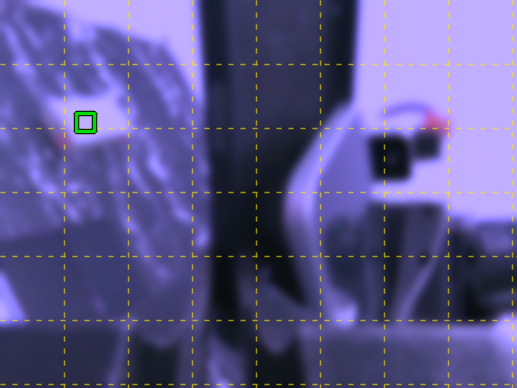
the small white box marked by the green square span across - 6.6 centimetres.
